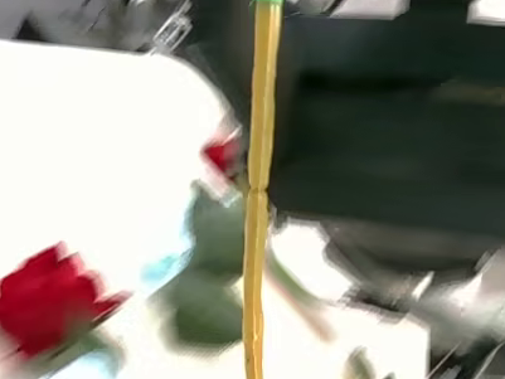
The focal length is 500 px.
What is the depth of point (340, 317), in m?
0.70
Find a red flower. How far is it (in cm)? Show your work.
Pixel: (43, 302)
Edge pixels: (7, 333), (88, 272)
Span in pixels = √((88 − 7)² + (333 − 272)²) = 101 px
Physical span ≈ 6.3 cm
Depth = focal length × physical span ÷ span in pixels = 500 × 6.3 ÷ 101 = 31.2 cm
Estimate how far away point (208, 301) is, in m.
0.46
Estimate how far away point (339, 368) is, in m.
0.62
